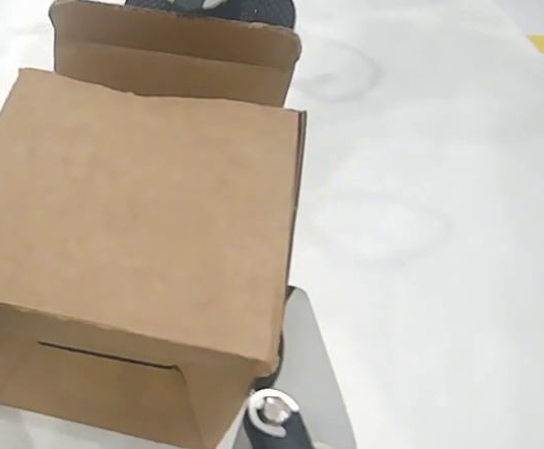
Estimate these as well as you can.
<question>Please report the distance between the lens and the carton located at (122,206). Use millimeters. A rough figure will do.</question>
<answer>112mm.</answer>
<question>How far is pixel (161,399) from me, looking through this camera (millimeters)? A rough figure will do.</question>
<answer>121mm.</answer>
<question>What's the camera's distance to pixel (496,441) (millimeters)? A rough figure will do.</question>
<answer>196mm.</answer>
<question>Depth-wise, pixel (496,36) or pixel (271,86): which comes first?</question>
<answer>Pixel (271,86).</answer>
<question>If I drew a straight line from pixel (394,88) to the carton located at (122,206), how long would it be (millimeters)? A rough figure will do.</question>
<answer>263mm.</answer>
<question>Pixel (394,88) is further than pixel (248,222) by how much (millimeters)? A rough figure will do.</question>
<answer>220mm.</answer>
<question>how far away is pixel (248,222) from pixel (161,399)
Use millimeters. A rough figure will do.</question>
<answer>50mm.</answer>
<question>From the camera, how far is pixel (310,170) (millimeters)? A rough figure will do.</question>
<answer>272mm.</answer>
